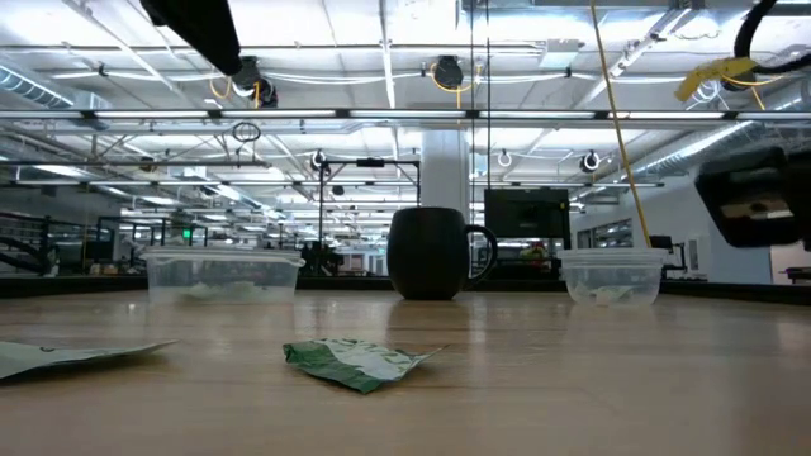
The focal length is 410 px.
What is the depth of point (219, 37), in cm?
23.1
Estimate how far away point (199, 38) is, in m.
0.258
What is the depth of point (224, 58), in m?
0.262
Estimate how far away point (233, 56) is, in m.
0.263
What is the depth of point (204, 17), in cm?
22.6
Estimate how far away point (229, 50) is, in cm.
23.5
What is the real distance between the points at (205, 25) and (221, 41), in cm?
1.0
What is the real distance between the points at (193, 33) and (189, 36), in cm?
0.3
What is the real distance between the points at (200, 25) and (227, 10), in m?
0.017
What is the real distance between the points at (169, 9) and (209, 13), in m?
0.052
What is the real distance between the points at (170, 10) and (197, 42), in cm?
2.5
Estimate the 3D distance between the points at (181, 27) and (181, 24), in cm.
0.2
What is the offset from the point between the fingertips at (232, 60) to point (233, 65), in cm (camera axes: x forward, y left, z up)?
1.3, 0.4, 0.2
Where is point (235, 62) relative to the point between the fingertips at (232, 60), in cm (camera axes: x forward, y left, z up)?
1.3, 0.4, 0.4
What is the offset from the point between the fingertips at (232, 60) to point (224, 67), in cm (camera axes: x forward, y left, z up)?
1.1, 0.9, 0.0
